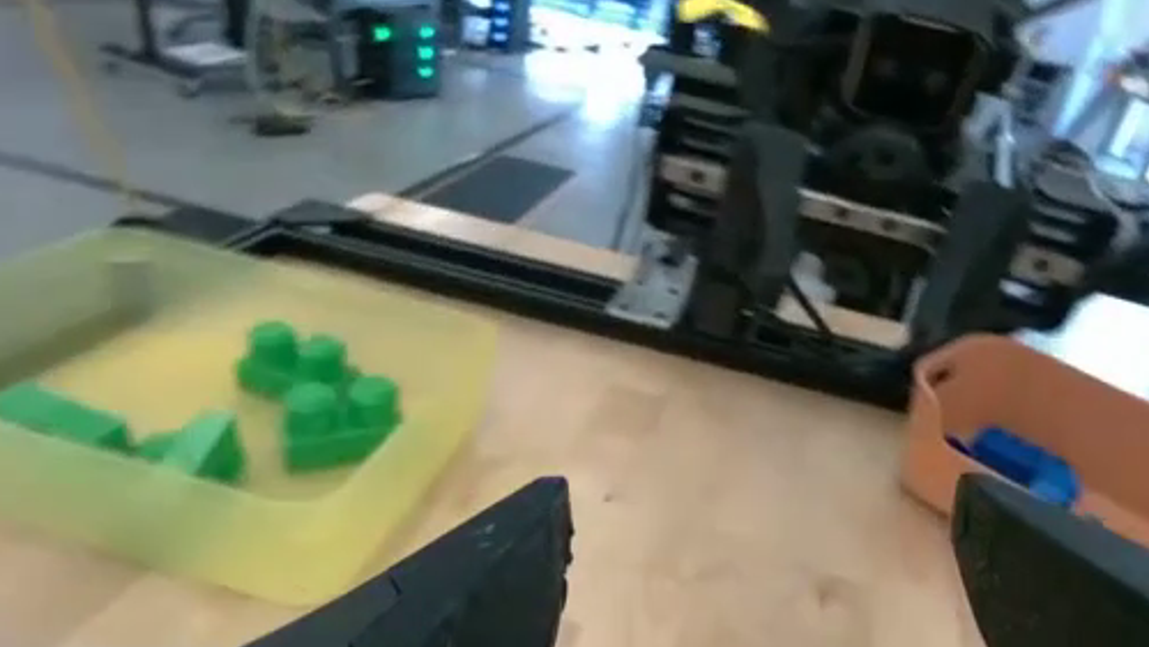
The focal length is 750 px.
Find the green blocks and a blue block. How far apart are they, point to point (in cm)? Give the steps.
Green blocks: pixel (312, 387), depth: about 39.7 cm
Blue block: pixel (1021, 457), depth: about 49.9 cm
Offset across the image: about 42.7 cm
Depth offset = 49.9 - 39.7 = 10.2 cm
Straight-line distance = sqrt(offset across the image^2 + depth offset^2) = sqrt(42.7^2 + 10.2^2) = 43.9 cm
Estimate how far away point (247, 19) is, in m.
4.14
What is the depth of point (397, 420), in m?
0.42
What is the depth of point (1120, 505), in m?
0.50
